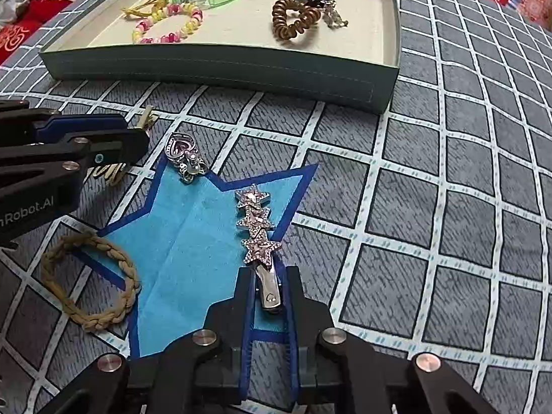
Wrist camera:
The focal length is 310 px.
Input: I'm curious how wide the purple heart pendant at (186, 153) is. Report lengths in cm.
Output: It measures about 1.6 cm.
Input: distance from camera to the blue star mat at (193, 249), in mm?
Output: Roughly 140 mm from the viewpoint.
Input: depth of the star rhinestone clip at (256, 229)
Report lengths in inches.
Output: Its depth is about 5.5 in.
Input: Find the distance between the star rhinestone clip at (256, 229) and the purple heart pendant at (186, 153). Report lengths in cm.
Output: Around 6.0 cm.
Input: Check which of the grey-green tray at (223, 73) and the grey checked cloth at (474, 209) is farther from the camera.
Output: The grey-green tray is farther.
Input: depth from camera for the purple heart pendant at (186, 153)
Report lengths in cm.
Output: It's 16.3 cm away.
